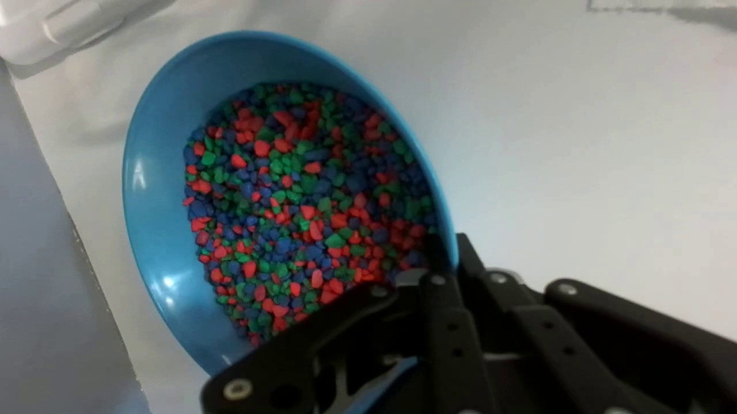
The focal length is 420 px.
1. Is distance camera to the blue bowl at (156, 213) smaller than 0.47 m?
Yes
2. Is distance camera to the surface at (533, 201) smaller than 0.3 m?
Yes
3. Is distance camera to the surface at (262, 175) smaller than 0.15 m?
No
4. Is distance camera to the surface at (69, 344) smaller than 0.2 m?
No
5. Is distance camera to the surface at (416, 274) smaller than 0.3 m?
Yes
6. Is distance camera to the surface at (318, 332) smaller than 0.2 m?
Yes
